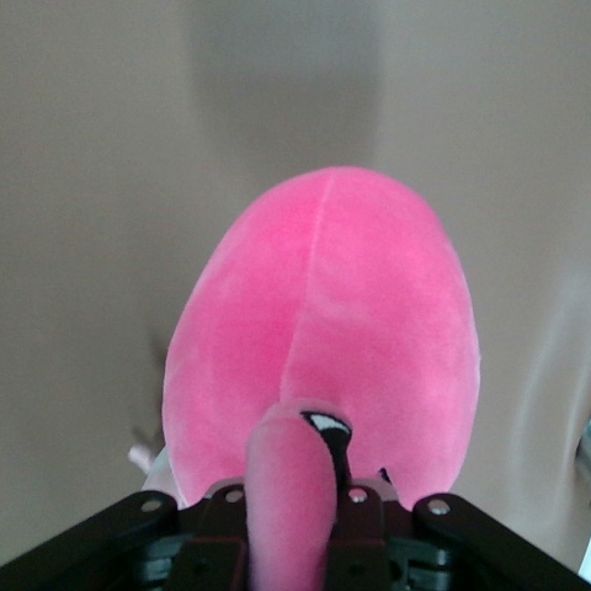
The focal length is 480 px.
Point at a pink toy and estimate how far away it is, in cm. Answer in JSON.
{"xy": [328, 308], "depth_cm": 17.1}
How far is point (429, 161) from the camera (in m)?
0.45
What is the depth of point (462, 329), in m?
0.20
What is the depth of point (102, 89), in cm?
41.1
